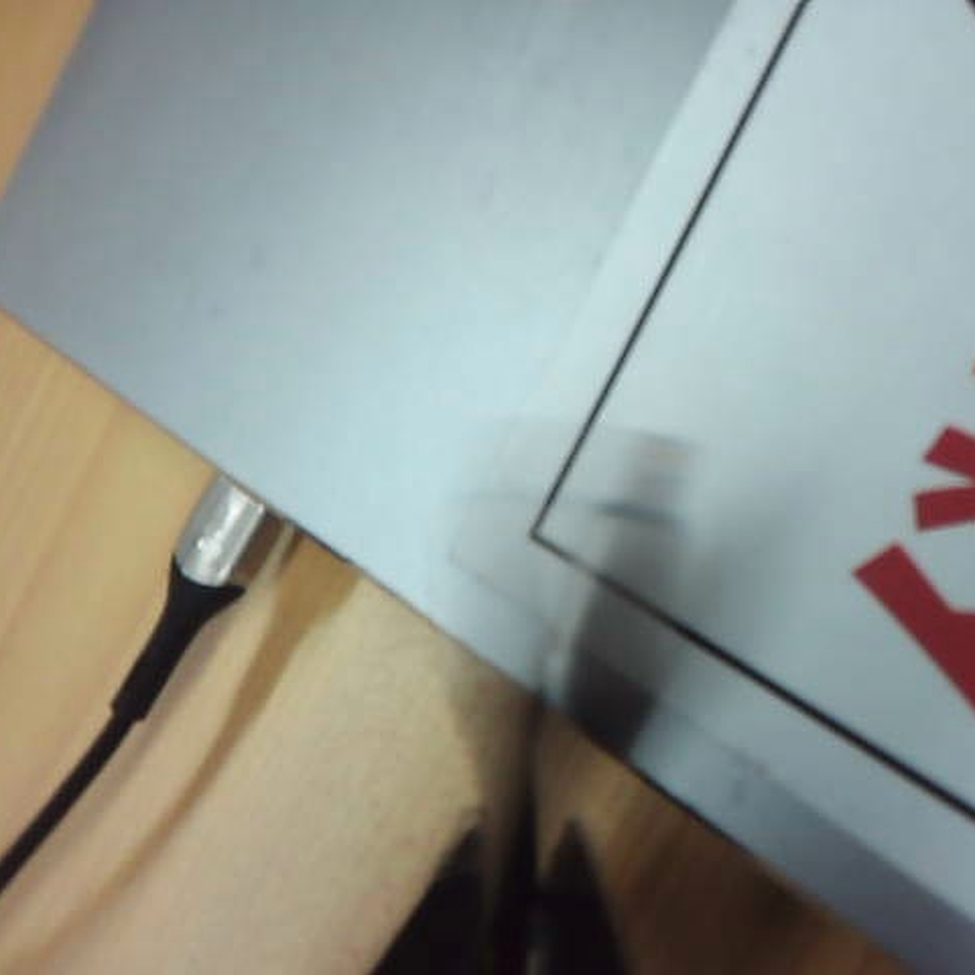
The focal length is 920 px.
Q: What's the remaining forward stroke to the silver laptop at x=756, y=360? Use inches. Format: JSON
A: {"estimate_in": 0.9}
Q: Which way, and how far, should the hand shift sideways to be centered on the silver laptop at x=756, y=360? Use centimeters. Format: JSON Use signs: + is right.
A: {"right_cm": 2.4}
